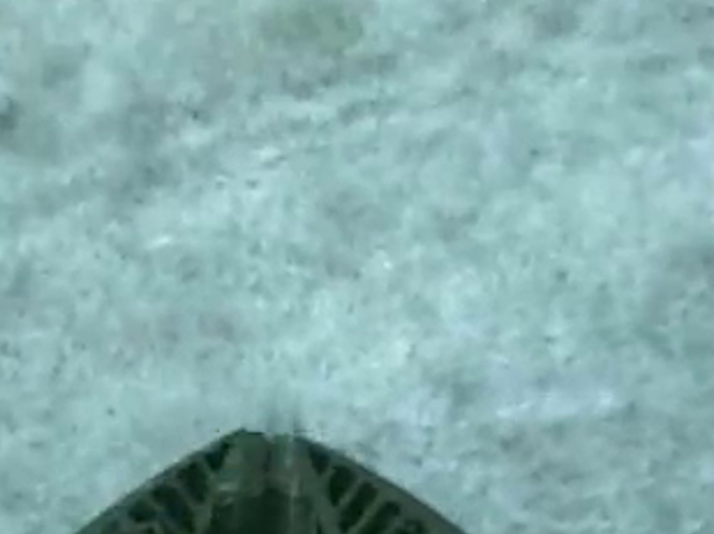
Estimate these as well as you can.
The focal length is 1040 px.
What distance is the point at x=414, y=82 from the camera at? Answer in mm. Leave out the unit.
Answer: 131
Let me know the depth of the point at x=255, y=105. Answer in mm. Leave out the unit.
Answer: 133
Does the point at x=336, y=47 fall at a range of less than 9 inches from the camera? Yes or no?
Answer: yes
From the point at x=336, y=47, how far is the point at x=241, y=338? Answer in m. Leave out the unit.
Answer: 0.039
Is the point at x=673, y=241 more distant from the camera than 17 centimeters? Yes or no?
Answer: no
